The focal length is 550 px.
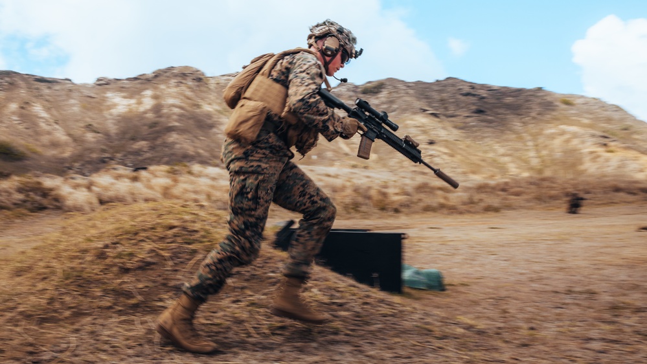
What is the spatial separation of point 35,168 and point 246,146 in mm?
18466

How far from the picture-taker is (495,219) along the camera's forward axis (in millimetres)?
13641

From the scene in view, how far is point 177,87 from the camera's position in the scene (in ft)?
124

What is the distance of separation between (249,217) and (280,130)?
23.6 inches

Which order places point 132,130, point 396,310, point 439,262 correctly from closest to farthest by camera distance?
point 396,310 → point 439,262 → point 132,130

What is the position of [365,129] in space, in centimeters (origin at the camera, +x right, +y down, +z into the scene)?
(30, -38, 394)

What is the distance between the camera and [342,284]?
15.9 feet

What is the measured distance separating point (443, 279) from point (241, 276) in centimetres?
269

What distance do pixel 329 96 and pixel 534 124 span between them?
117 ft

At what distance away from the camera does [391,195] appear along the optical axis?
1622 cm

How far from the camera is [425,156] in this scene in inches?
1208

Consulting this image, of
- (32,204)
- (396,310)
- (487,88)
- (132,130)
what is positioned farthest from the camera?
(487,88)

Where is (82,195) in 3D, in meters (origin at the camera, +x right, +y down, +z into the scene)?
(-6.33, 0.37, 14.40)

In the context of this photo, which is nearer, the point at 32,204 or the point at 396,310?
the point at 396,310

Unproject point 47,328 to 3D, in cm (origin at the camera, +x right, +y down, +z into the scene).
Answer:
(-196, 104, 389)

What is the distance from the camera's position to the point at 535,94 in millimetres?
41031

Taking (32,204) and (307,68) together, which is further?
(32,204)

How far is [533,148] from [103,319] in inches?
1282

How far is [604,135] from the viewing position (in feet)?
104

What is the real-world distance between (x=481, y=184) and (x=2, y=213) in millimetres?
13674

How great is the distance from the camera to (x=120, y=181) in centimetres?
1777

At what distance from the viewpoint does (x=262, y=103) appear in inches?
137

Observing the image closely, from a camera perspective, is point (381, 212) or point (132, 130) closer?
point (381, 212)
